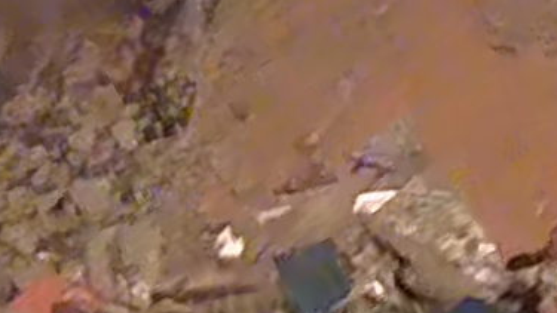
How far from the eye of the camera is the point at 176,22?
734mm

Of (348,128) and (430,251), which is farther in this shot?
(348,128)

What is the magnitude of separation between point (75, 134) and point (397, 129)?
21.0 cm

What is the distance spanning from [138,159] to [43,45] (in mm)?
112

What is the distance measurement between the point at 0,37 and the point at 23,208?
130 millimetres

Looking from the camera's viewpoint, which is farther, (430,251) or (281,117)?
(281,117)

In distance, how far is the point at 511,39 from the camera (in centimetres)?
72.8

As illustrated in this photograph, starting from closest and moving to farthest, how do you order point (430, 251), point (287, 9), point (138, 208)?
point (430, 251) → point (138, 208) → point (287, 9)

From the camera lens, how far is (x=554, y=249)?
548mm

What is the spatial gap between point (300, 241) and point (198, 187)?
0.099 metres

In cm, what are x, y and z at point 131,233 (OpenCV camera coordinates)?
(-8.8, 4.6, 63.6)

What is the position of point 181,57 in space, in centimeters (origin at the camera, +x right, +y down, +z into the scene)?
(-6.5, -6.7, 72.3)

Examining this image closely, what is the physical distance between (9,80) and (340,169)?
0.762ft

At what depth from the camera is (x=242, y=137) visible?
2.268ft

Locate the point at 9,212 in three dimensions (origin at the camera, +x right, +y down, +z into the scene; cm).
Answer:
(-17.0, 3.6, 67.1)

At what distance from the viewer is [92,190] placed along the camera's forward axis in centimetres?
67.4

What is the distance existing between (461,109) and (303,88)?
10.5cm

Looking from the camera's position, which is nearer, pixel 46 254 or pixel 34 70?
pixel 46 254

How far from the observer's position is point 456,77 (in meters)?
0.709

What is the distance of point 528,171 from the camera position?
2.251 ft

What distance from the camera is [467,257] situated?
0.596m

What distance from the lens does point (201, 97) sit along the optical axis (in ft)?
2.324

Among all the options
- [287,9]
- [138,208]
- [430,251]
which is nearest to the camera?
[430,251]
